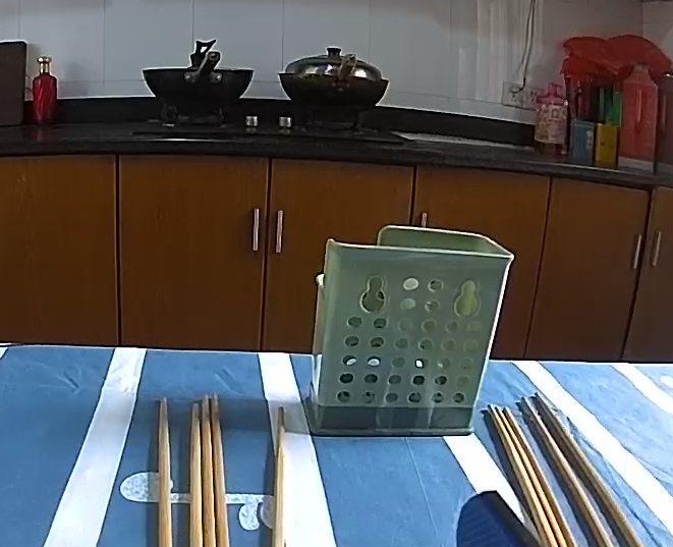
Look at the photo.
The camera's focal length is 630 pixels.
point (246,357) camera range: 0.5 m.
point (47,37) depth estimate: 1.8 m.
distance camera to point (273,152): 1.5 m.
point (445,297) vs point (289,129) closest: Point (445,297).
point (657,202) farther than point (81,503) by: 1.4 m.
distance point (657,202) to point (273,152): 1.2 m.
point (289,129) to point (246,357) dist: 1.2 m.
